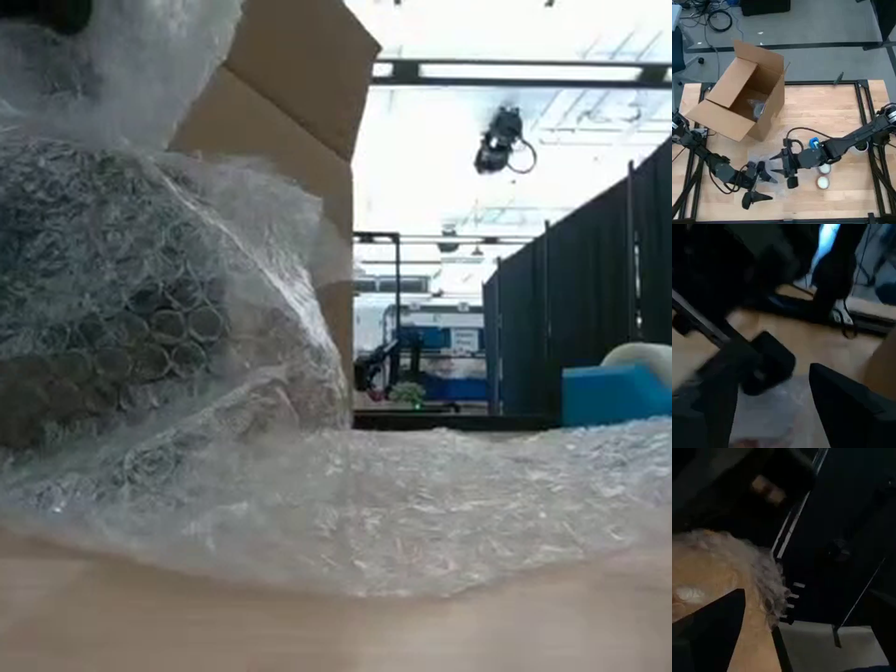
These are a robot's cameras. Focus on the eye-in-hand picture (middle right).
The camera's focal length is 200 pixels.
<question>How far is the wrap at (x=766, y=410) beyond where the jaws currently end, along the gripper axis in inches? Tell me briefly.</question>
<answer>About 6.5 in along the axis.</answer>
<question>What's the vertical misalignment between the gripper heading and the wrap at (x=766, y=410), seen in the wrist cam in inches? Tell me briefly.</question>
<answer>Just 6.7 in down.</answer>
